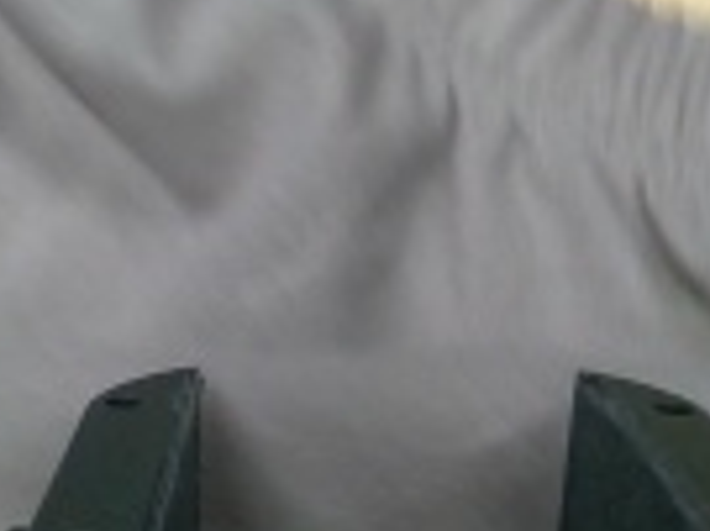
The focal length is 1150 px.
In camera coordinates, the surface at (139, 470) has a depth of 0.082 metres.
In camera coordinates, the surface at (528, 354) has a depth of 0.131 metres.
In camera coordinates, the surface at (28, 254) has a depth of 0.138 metres.
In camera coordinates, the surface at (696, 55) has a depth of 0.164 metres.
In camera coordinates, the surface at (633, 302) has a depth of 0.137 metres.
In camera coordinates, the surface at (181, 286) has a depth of 0.135 metres.
